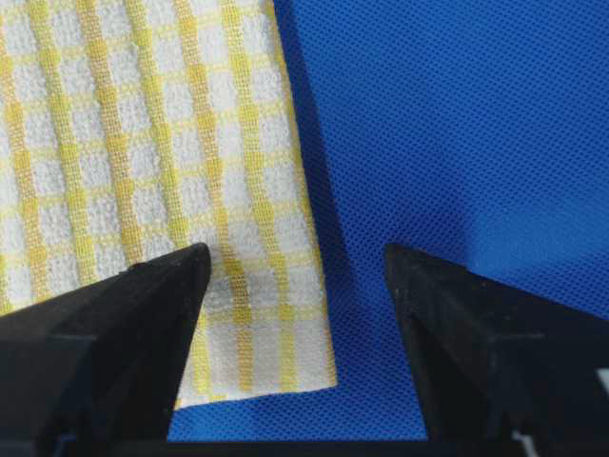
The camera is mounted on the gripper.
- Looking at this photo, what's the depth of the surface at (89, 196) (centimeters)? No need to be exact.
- 17 centimeters
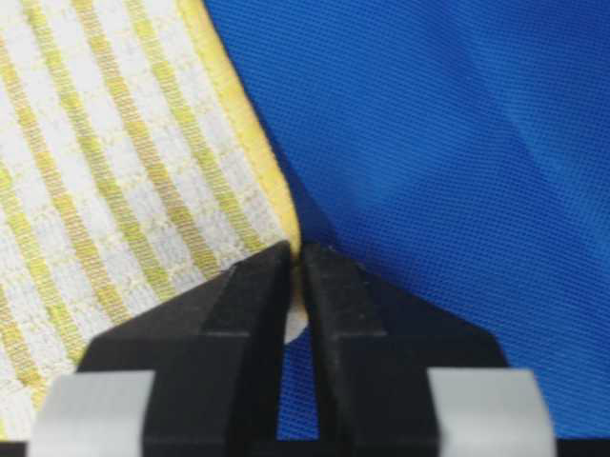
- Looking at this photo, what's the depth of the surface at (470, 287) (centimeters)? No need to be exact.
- 15 centimeters
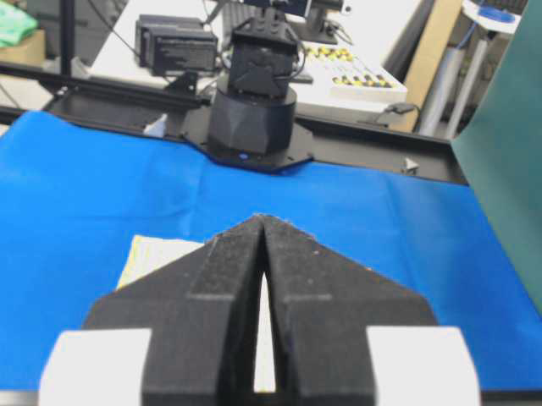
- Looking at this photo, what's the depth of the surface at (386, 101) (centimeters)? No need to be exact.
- 108 centimeters
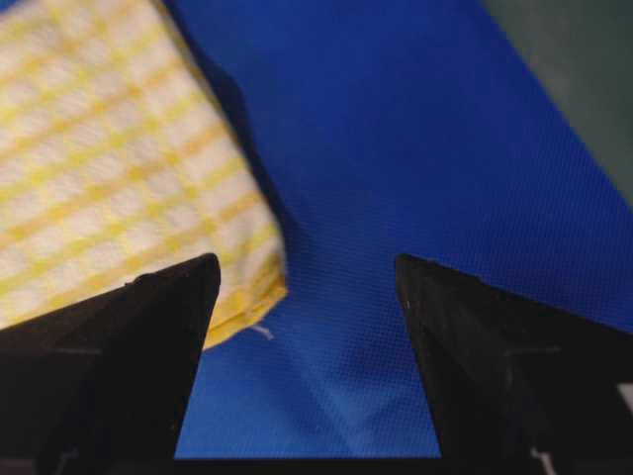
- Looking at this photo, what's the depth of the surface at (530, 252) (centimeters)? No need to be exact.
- 22 centimeters
